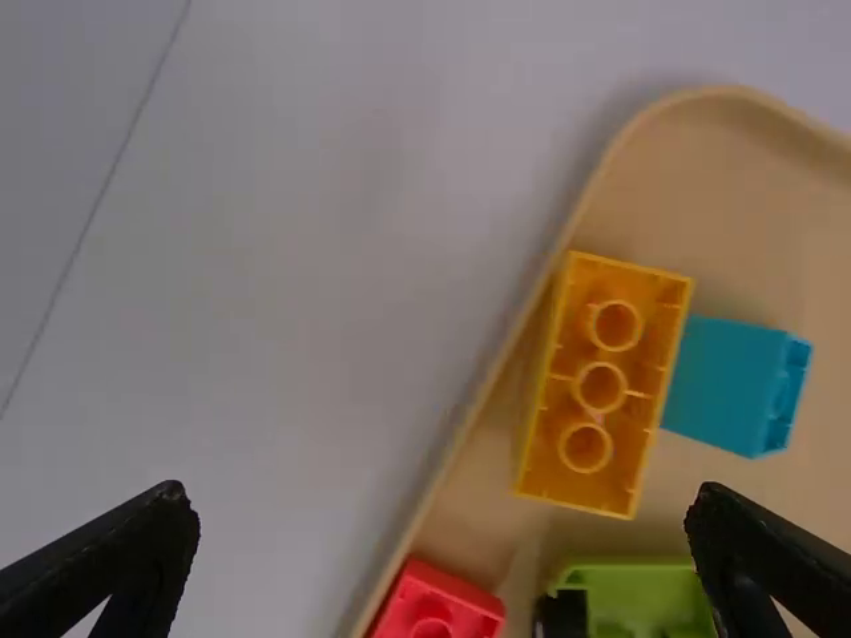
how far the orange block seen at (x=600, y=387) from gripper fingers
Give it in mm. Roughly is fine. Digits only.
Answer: 64
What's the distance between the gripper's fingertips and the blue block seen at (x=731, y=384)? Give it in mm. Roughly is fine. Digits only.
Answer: 86
